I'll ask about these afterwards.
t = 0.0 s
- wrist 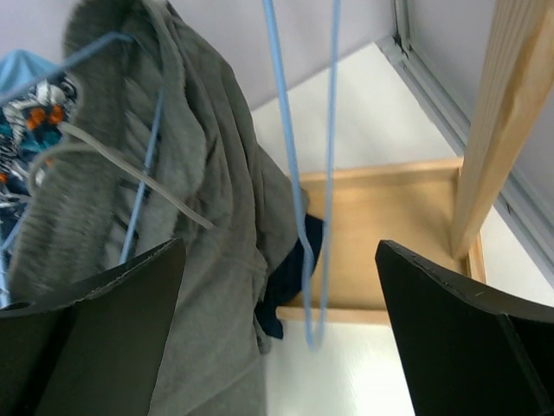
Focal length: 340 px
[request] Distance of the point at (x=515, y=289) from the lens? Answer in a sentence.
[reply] The distance between the lens and the point at (x=515, y=289) is 45.2 cm.
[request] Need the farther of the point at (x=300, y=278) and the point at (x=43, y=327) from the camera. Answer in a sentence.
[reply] Between the point at (x=300, y=278) and the point at (x=43, y=327), the more distant from the lens is the point at (x=300, y=278).
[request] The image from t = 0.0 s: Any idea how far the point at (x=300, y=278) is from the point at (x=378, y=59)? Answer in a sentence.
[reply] Between the point at (x=300, y=278) and the point at (x=378, y=59), the distance is 44.8 cm.
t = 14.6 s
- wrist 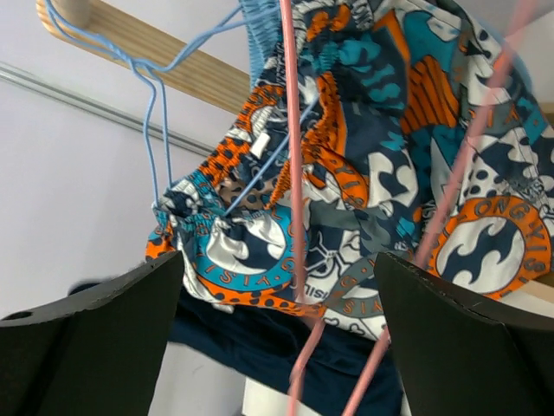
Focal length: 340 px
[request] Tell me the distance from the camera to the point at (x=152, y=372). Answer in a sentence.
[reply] In this image, the depth of the point at (x=152, y=372) is roughly 11.1 cm.
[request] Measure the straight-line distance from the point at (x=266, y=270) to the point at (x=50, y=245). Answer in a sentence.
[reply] The point at (x=266, y=270) and the point at (x=50, y=245) are 64.1 cm apart.
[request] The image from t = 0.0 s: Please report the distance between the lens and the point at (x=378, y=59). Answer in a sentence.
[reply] The point at (x=378, y=59) has a depth from the camera of 65.7 cm.
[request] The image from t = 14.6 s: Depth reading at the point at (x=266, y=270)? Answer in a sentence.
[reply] From where the picture was taken, the point at (x=266, y=270) is about 34.3 cm away.
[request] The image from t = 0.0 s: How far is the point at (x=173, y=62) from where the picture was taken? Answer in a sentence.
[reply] The point at (x=173, y=62) lies at roughly 27.5 cm from the camera.
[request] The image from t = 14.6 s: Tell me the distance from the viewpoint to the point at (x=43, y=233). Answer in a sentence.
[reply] Along the camera's viewing axis, the point at (x=43, y=233) is 74.6 cm out.
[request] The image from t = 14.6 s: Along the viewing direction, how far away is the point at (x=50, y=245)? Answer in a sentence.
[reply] The point at (x=50, y=245) lies at roughly 74.8 cm from the camera.
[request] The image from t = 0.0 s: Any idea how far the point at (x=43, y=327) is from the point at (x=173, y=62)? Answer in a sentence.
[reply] The point at (x=43, y=327) and the point at (x=173, y=62) are 25.8 cm apart.
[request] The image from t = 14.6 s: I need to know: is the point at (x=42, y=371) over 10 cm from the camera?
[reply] no
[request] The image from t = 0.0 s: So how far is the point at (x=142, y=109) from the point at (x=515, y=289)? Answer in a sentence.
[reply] Going straight from the point at (x=142, y=109) to the point at (x=515, y=289) covers 50.5 cm.
